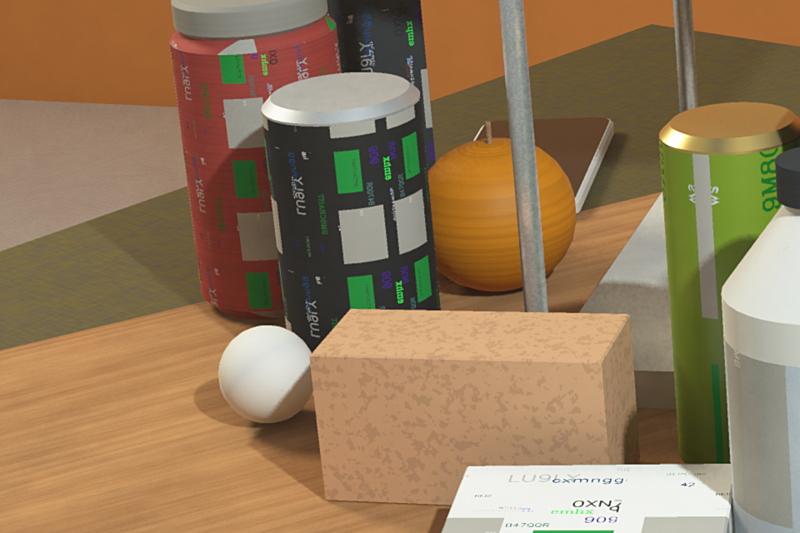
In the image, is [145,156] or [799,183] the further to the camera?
[145,156]

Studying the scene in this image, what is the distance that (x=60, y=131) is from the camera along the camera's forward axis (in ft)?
14.78

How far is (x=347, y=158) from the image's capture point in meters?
1.04

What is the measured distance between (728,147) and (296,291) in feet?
0.77

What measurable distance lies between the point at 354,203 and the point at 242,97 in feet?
0.36

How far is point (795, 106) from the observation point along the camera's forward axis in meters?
1.42

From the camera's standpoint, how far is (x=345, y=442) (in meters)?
0.96

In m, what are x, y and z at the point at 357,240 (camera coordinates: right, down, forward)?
(-0.017, -0.011, 1.052)

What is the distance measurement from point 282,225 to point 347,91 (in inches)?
2.43

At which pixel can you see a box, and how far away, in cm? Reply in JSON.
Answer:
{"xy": [468, 398], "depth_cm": 94.3}

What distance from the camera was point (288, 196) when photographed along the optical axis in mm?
1057

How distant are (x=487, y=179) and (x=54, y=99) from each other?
142.76 inches

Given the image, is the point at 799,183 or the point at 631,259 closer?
the point at 799,183

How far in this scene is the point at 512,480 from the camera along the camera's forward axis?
91.2cm

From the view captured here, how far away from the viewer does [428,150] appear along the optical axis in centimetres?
121.3

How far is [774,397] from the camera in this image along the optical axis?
33.00 inches

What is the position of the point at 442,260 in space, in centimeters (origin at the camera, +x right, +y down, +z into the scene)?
(1.9, -0.3, 115.8)

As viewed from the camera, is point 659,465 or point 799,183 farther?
point 659,465

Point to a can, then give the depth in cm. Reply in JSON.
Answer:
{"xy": [349, 199], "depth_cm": 104.6}
